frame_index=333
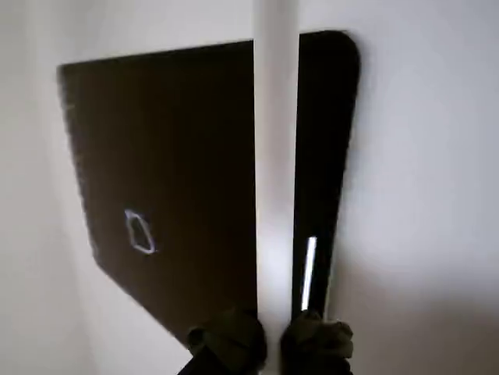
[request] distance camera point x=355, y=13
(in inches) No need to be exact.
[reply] 3 inches
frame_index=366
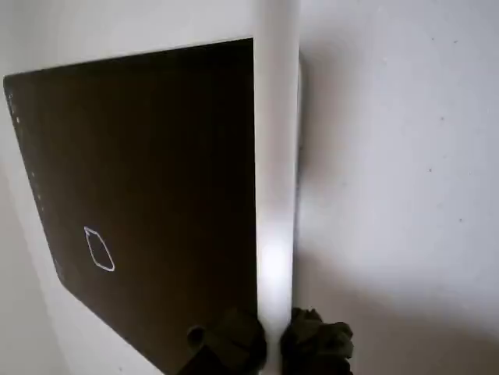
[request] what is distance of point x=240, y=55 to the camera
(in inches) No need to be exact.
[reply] 3 inches
